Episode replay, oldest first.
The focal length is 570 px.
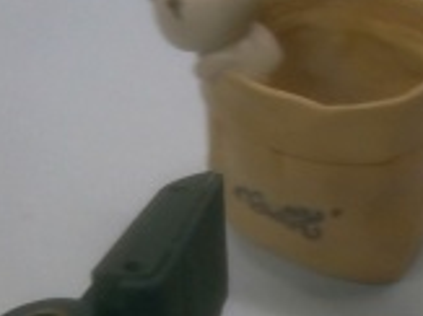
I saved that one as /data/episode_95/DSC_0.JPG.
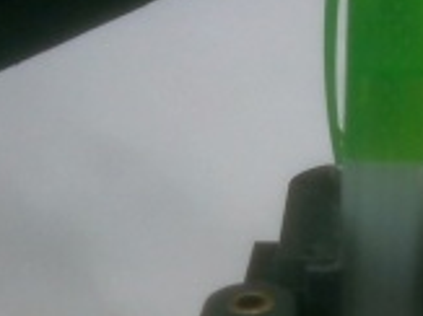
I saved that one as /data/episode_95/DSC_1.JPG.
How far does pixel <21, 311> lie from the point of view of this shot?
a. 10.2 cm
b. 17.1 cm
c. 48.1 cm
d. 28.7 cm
d
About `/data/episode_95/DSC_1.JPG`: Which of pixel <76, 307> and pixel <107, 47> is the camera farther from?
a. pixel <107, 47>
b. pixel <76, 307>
a
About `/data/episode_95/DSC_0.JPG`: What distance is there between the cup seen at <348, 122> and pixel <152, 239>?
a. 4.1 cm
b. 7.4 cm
b
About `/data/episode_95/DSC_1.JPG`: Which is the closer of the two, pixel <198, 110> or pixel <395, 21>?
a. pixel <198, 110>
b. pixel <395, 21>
b
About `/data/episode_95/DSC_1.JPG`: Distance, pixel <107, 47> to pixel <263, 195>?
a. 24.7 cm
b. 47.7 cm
a
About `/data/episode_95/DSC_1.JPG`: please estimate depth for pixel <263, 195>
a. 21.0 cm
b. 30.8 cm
b
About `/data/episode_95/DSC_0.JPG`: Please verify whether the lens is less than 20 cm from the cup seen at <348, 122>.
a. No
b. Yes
b
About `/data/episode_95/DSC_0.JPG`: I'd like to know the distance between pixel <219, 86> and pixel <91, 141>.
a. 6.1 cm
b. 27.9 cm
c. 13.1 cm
c
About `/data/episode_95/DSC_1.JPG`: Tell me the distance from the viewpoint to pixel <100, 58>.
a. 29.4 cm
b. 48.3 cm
b
